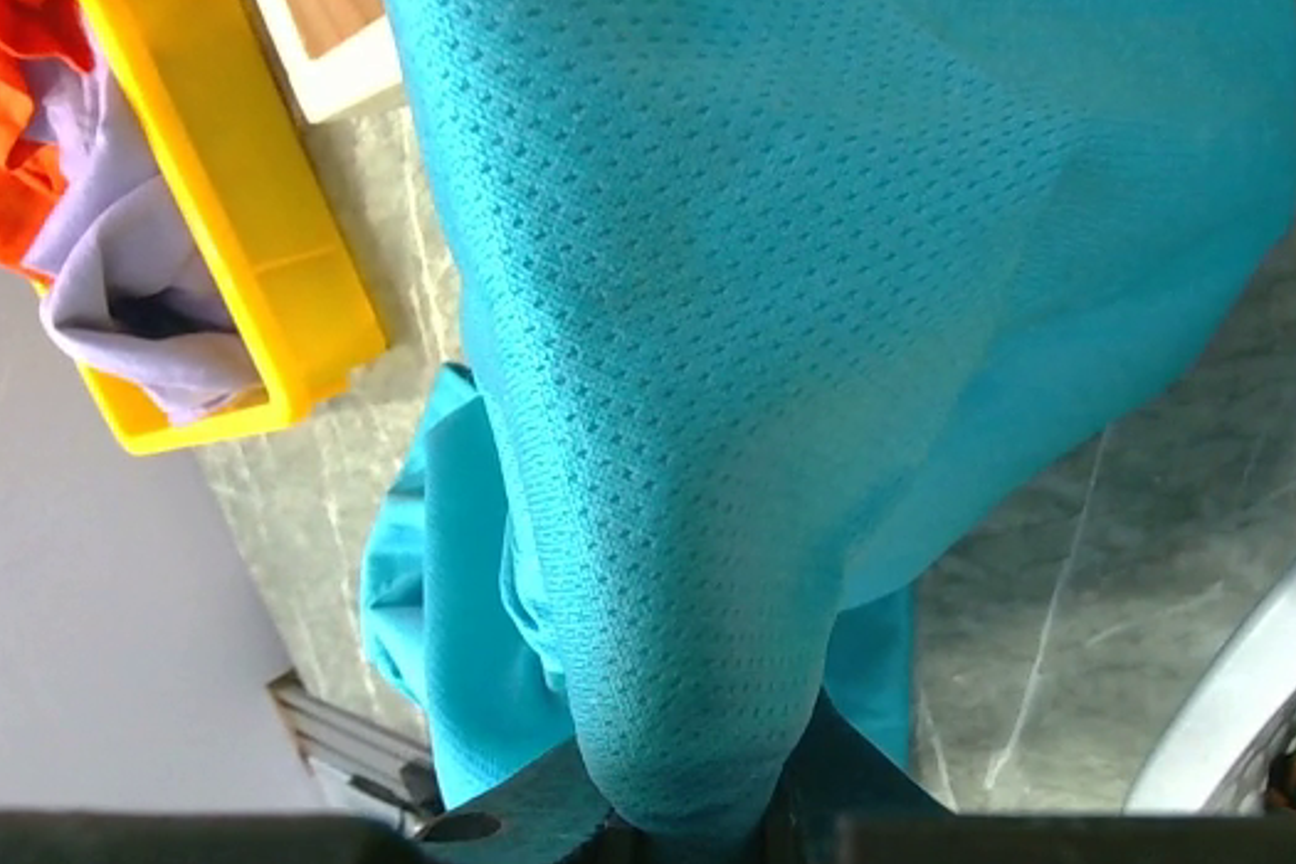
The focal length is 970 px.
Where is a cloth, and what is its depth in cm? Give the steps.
Pixel: (134, 307)
Opposite edges: (43, 276), (179, 211)
Apparent size = √((179 − 43)² + (276 − 211)²) = 151 px
Real size ≈ 6.2 cm
Distance from the camera = focal length × real size ÷ apparent size = 970 × 6.2 ÷ 151 = 39.8 cm
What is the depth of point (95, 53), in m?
0.386
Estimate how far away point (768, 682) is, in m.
0.081
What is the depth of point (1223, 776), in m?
0.167
